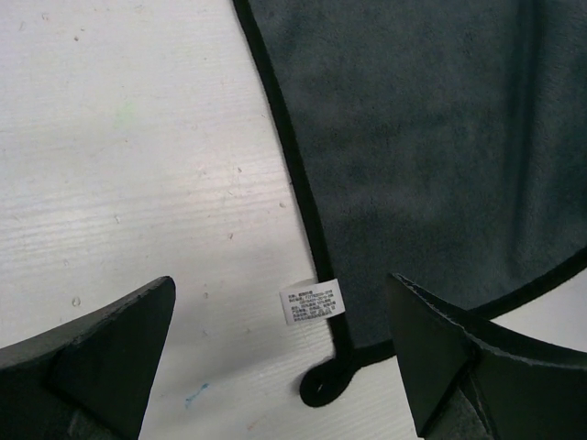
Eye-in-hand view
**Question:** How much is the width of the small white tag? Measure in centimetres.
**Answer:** 2 centimeters.

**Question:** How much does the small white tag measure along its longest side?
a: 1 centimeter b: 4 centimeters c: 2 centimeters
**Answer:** b

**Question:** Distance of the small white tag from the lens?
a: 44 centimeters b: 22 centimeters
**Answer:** b

